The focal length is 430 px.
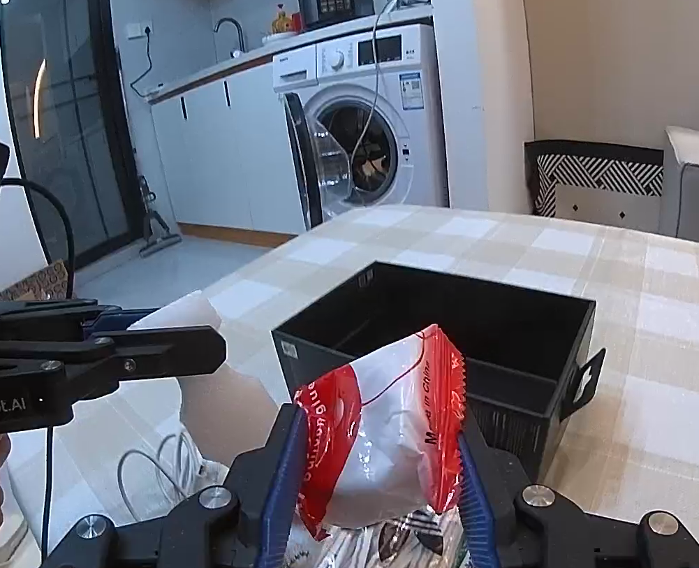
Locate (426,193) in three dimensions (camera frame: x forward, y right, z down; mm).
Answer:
(1255, 228, -272)

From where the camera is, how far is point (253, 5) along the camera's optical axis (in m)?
2.003

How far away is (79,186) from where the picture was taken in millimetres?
2002

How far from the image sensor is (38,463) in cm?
27.0

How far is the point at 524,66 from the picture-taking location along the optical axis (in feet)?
4.308

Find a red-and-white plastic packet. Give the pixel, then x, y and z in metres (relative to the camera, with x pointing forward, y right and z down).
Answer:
(390, 429), at (0.103, 0.010, 0.036)

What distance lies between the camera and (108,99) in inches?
77.14

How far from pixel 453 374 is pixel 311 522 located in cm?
5.9

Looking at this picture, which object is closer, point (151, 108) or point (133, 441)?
point (133, 441)

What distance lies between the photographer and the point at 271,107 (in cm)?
159.9

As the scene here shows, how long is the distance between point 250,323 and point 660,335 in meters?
0.404

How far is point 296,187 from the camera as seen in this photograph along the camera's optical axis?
1.724 meters

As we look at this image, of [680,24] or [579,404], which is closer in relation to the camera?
[579,404]

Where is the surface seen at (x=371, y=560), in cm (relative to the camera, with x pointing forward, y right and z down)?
(15.0, 0.8, 11.3)

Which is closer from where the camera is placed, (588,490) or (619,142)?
(588,490)

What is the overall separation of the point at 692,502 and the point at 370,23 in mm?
1361

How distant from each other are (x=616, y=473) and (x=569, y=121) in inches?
60.39

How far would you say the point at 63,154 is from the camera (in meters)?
1.879
